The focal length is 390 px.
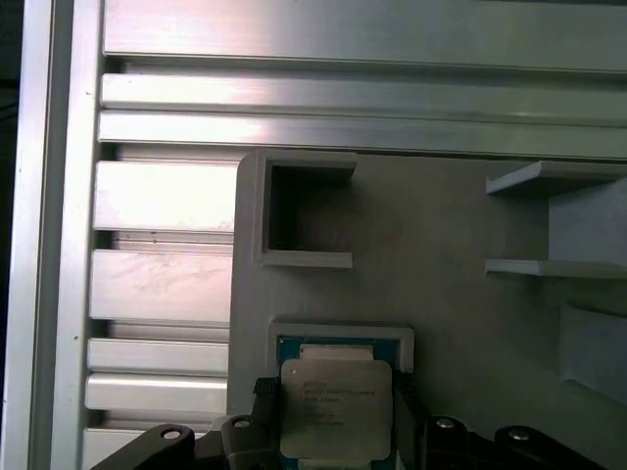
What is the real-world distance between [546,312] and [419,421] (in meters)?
0.087

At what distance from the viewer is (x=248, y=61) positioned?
0.176 m

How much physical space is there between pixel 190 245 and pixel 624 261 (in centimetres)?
16.5

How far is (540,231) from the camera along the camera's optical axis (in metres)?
0.166

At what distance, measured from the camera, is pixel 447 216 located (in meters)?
0.166

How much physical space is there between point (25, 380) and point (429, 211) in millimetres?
193

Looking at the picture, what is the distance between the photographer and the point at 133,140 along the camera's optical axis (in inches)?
6.90

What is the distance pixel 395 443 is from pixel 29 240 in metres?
0.178

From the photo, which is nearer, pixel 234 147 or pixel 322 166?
pixel 322 166

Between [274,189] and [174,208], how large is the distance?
62 mm

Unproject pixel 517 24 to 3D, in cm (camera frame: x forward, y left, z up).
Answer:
(17.5, -9.4, 9.8)

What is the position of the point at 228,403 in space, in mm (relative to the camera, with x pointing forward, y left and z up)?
(162, 35, -69)

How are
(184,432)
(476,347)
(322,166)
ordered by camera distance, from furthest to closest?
(476,347)
(322,166)
(184,432)

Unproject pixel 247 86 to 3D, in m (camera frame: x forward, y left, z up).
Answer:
(0.176, 0.029, 0.069)

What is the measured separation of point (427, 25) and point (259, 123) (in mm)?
89

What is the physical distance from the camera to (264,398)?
13.3cm

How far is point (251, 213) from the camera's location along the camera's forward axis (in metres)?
0.167

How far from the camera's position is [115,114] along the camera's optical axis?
0.576 feet

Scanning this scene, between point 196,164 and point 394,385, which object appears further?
point 196,164

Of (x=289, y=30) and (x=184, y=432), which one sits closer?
(x=184, y=432)

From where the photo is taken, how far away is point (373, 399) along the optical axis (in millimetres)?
146

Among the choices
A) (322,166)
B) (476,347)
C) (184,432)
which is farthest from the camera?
(476,347)

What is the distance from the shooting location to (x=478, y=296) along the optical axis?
16.5cm
